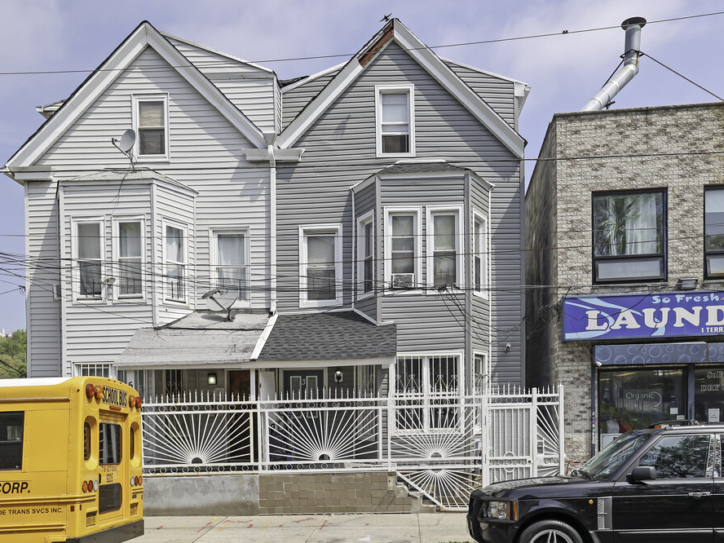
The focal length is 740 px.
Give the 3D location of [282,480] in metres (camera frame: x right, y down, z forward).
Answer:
(-1.33, 3.50, 12.54)

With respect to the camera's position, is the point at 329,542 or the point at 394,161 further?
the point at 394,161

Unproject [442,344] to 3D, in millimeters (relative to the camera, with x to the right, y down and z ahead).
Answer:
(1721, 1560, 15885)

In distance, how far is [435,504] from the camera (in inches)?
493

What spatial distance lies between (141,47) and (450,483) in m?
12.3

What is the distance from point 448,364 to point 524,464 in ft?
12.2

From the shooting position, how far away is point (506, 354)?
16.9m

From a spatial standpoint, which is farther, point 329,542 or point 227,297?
point 227,297

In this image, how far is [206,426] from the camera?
12.8 metres

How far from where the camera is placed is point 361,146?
17.5 metres

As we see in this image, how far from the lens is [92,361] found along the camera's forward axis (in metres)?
16.5

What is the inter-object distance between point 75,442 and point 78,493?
57 centimetres

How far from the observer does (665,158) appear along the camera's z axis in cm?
1544

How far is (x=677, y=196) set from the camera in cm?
1539

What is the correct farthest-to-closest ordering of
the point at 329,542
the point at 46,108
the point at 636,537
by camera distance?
the point at 46,108, the point at 329,542, the point at 636,537

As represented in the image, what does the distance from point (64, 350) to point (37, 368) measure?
1243mm

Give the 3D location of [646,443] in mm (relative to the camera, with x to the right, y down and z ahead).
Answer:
(3275, 1982, 8444)

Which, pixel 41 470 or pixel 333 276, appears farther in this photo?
pixel 333 276

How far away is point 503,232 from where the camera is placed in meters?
17.2

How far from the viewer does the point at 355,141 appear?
17.5 metres

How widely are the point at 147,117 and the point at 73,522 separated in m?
11.7

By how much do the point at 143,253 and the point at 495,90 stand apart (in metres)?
9.20

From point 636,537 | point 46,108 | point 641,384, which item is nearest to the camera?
point 636,537
